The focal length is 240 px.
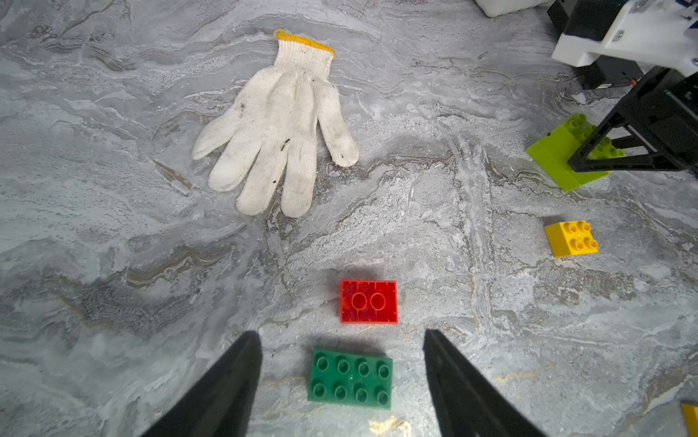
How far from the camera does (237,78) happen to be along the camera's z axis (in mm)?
284

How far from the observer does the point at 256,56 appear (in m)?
0.30

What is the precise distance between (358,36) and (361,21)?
0.092 ft

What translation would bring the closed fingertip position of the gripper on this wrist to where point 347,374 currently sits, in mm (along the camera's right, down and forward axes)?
(2, 71, 94)

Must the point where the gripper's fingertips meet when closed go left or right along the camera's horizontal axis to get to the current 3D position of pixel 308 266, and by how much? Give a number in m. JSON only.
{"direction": "left", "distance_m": 0.033}

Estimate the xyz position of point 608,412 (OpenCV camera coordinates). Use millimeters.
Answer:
(234, 170, 217)

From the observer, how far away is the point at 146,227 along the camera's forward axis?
222mm

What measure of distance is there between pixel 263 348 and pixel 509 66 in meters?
0.44

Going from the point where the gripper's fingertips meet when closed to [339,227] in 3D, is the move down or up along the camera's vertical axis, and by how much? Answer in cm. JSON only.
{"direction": "up", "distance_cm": 3.2}

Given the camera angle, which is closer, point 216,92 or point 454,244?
point 454,244

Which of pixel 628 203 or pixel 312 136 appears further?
pixel 628 203

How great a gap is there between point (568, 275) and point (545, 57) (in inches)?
11.71

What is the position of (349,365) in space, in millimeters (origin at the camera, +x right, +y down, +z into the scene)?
(4, 115, 189)

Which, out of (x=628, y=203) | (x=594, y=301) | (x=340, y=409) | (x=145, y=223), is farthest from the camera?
(x=628, y=203)

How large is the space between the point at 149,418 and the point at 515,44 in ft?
1.87

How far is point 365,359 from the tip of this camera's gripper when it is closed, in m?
0.12

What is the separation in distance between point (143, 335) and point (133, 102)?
0.22 metres

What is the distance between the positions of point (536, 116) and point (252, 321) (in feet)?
1.31

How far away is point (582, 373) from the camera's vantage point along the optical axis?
224 millimetres

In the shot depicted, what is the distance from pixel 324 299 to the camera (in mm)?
221

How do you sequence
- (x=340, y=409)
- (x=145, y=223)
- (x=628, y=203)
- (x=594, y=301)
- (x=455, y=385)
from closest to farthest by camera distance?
(x=455, y=385), (x=340, y=409), (x=145, y=223), (x=594, y=301), (x=628, y=203)

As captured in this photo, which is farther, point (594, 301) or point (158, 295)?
point (594, 301)

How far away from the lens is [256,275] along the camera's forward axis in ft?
0.72

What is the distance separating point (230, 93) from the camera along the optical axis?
0.910ft

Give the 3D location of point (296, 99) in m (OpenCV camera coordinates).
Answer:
(-0.053, -0.113, 0.274)

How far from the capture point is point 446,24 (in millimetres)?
355

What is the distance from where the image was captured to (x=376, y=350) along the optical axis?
214 mm
